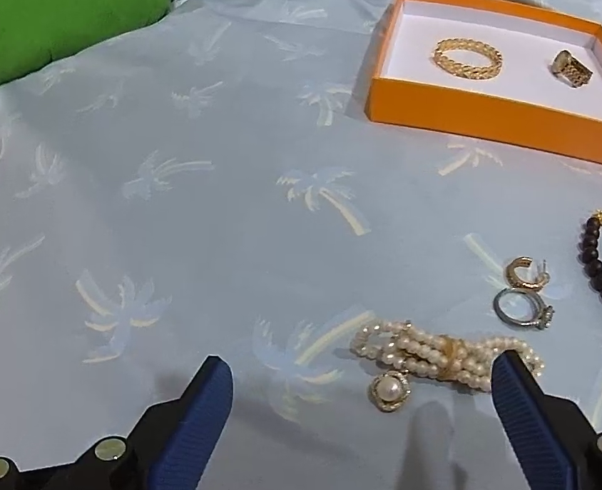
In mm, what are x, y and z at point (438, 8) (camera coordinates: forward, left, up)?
(367, -127, 230)

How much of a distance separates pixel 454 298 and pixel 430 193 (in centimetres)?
6.6

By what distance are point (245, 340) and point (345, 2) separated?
36.2 centimetres

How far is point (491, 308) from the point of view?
0.529 feet

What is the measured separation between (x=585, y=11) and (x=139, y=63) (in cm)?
43.7

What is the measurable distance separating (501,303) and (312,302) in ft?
0.250

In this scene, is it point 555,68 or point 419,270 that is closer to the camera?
point 419,270

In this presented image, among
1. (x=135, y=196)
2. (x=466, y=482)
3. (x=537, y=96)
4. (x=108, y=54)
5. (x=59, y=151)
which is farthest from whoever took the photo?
(x=108, y=54)

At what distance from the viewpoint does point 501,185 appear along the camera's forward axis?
0.215m

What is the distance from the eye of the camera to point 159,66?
32.3 cm

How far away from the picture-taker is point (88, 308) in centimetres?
16.9

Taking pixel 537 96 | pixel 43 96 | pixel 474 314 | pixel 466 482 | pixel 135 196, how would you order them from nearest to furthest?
1. pixel 466 482
2. pixel 474 314
3. pixel 135 196
4. pixel 537 96
5. pixel 43 96

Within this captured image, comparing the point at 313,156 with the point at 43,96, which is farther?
the point at 43,96

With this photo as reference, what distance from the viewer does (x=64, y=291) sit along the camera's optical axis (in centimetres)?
17.5

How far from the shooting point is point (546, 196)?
8.18 inches

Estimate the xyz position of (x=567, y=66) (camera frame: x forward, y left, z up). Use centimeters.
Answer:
(29.2, -21.6, 14.9)

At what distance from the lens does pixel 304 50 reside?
0.328 m

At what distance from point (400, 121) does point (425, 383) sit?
6.57 inches

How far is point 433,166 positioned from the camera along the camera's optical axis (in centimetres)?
22.6

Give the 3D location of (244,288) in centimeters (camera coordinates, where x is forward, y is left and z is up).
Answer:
(17.4, 2.3, -1.7)

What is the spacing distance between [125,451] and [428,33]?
1.271 ft

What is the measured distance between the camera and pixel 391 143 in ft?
0.797

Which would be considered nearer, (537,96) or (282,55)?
(537,96)
